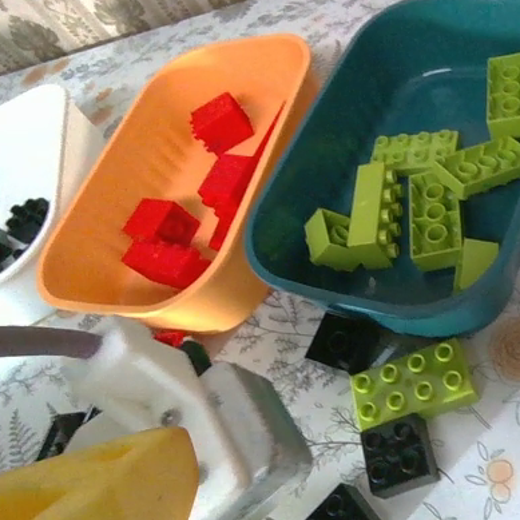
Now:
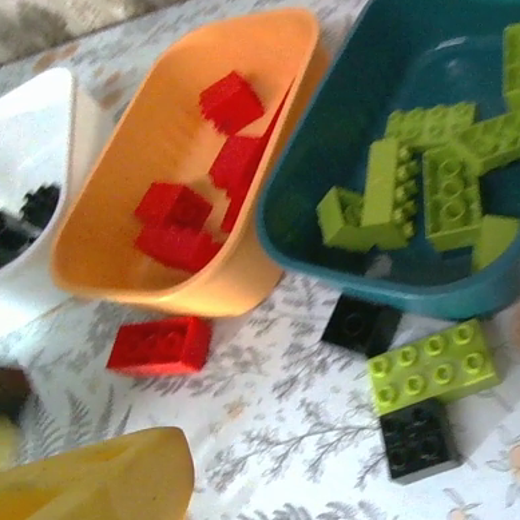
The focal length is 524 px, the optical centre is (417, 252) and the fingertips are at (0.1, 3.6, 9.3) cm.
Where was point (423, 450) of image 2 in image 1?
[403, 464]
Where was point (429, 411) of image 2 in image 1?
[410, 426]
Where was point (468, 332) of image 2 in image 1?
[448, 350]
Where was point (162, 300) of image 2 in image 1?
[148, 315]
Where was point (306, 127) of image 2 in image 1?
[296, 149]
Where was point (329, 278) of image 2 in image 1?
[314, 296]
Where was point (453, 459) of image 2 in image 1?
[433, 473]
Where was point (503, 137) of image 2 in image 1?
[484, 163]
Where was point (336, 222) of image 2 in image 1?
[322, 242]
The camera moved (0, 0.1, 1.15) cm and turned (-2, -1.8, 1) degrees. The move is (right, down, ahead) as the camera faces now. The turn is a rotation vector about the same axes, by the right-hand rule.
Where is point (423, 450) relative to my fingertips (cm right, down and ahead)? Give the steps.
Match in image 1: (403, 464)
Lens distortion: small
Corrected for the turn = (403, 464) rotated by (2, 1.8, -1) degrees = (423, 443)
Shift in y = 443 - 450 = -7 px, too small to triangulate
Depth ≈ 24.6 cm
Right of the camera = (x - centre x) · depth / focal length = (423 - 417) · 24.6 / 524 = 0.3 cm
Down from the camera = (y - centre y) · depth / focal length = (450 - 252) · 24.6 / 524 = 9.3 cm
From the fingertips = (right, down, depth) - fingertips = (0.3, 9.3, 24.6) - (0.1, 3.6, 9.3) = (0.2, 5.7, 15.3) cm
Between the fingers? no
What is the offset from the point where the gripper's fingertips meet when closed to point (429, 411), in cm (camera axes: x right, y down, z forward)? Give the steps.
Match in image 1: (410, 426)
Lens distortion: small
Corrected for the turn = (410, 426) rotated by (2, 1.8, -1) degrees = (429, 406)
Shift in y = 406 - 411 = -5 px, too small to triangulate
Depth ≈ 25.5 cm
Right of the camera = (x - centre x) · depth / focal length = (429 - 417) · 25.5 / 524 = 0.6 cm
Down from the camera = (y - centre y) · depth / focal length = (411 - 252) · 25.5 / 524 = 7.7 cm
From the fingertips = (right, down, depth) - fingertips = (0.6, 7.7, 25.5) - (0.1, 3.6, 9.3) = (0.5, 4.1, 16.2) cm
Between the fingers? no
